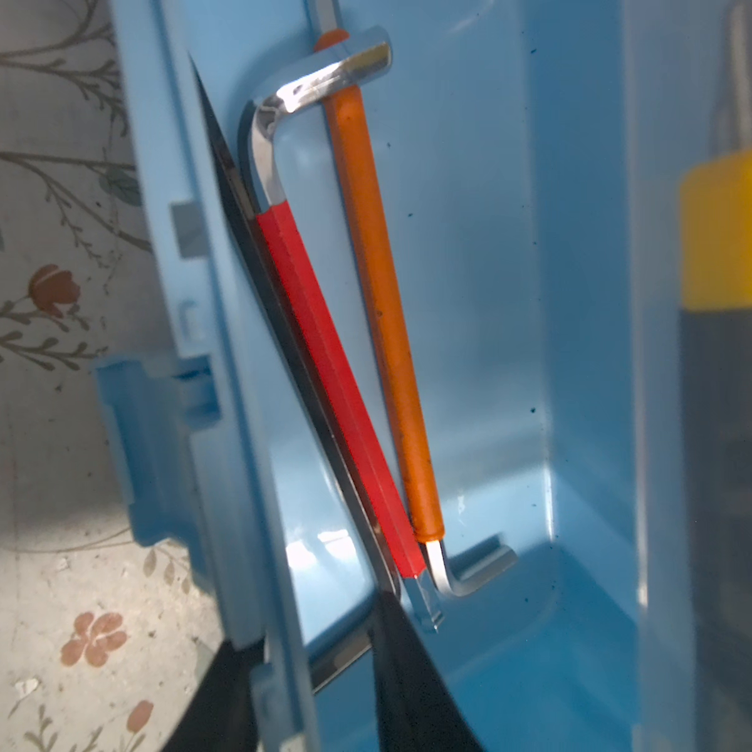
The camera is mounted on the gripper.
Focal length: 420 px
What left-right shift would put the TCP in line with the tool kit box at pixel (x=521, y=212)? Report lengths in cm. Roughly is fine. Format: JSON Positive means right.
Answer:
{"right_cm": 8}
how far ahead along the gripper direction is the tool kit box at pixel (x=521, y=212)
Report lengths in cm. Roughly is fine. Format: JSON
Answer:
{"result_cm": 10}
